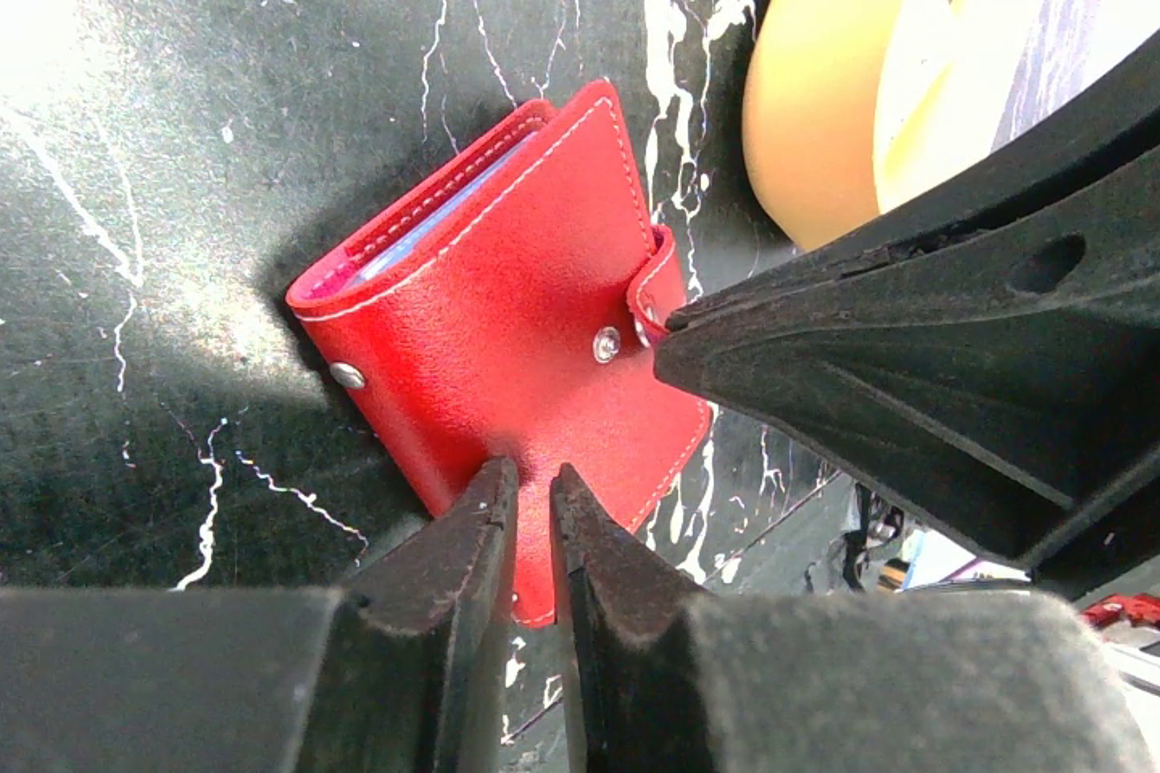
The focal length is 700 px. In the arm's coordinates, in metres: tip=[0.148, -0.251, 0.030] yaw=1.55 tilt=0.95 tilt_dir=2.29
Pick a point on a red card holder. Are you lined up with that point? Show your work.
Red card holder: at (464, 342)
Where the gripper would land if lowered straight down: (521, 473)
Gap right in the image ≈ -0.017 m
Gap up in the image ≈ 0.032 m
Image right, in the arm's axes = (cos(yaw), sin(yaw)) = (cos(1.55), sin(1.55)) = (0.021, 1.000)
Image up, in the arm's axes = (-sin(yaw), cos(yaw)) = (-1.000, 0.021)
Move = gap right × image right + gap up × image up = -0.017 × (0.021, 1.000) + 0.032 × (-1.000, 0.021) = (-0.032, -0.016) m
New position = tip + move = (0.148, -0.251) + (-0.032, -0.016) = (0.116, -0.267) m
Length of the move = √((-0.032)² + (-0.016)²) = 0.036 m
Lined up (within 0.02 m)? 0.036 ≥ 0.02, so no
